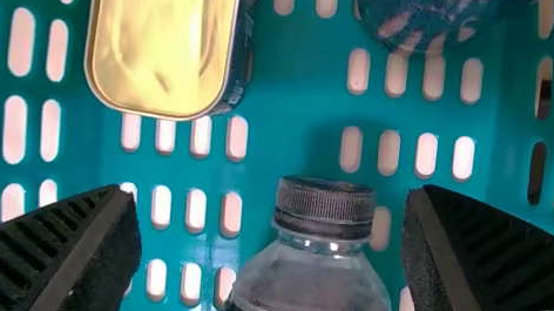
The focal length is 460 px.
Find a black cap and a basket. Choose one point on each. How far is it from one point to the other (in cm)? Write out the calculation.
Black cap: pixel (318, 208), depth ≈ 17.0 cm
Basket: pixel (21, 137), depth ≈ 17.8 cm
Offset in the image plane ≈ 11.9 cm
Depth offset = 17.8 - 17.0 = 0.8 cm
Total distance = sqrt(offset in the image plane^2 + depth offset^2) = sqrt(11.9^2 + 0.8^2) = 11.9 cm
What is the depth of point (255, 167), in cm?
22.6
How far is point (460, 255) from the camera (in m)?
0.092
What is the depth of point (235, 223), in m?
0.228
